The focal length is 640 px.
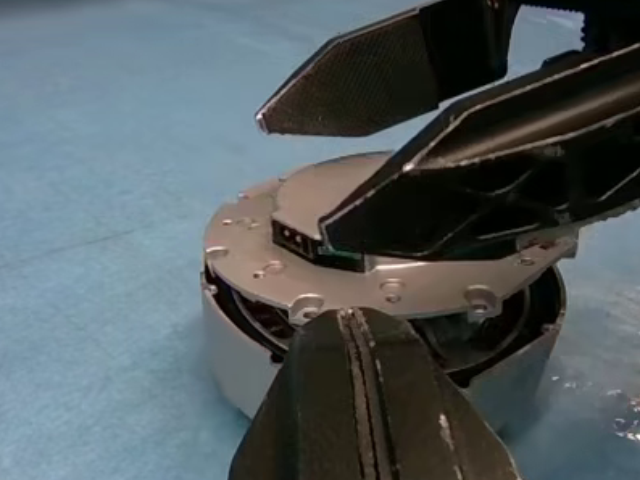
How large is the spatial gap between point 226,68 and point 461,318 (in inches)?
11.79

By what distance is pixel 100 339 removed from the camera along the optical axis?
19.8cm

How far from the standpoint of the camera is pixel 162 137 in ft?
1.006

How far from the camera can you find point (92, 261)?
227 millimetres

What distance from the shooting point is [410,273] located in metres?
0.125

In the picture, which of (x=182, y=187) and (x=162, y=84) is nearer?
(x=182, y=187)

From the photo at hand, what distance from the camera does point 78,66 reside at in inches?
14.66

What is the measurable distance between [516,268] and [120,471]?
0.368 feet

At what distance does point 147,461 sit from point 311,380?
10.9cm

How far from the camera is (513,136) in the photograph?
9.9 cm

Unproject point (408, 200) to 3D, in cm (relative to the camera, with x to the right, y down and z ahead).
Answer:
(1.5, -0.6, 10.6)

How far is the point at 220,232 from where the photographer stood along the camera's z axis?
0.489 feet

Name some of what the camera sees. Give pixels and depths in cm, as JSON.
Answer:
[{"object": "motor housing", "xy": [241, 356], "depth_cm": 13.9}]

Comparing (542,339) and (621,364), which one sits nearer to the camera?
(542,339)

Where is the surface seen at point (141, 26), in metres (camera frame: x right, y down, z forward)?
(-0.127, -0.151, 0.442)

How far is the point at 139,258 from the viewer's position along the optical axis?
0.231 meters

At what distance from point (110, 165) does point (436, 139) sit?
0.213 meters

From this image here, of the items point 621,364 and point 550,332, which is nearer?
point 550,332
